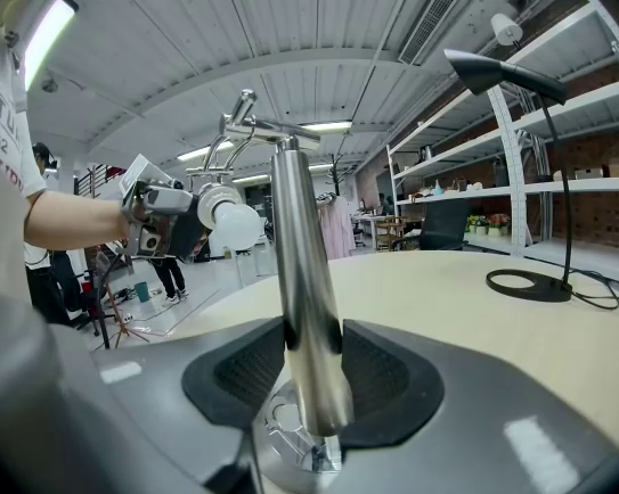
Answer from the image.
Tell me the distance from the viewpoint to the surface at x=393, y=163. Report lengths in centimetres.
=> About 251.9 cm from the camera.
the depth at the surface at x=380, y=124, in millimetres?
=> 3025 mm from the camera.
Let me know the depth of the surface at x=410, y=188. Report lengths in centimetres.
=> Approximately 262.3 cm.
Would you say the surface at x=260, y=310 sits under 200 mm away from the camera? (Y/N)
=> N
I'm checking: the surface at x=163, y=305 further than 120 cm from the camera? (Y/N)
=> Y
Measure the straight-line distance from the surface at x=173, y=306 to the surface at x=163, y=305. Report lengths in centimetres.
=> Estimated: 24.1 cm.
